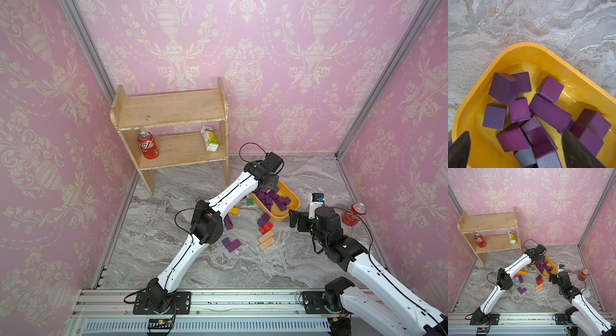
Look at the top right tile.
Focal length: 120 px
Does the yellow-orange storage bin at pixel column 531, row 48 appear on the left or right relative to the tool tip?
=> right
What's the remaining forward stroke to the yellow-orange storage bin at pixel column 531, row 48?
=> 3.5 inches
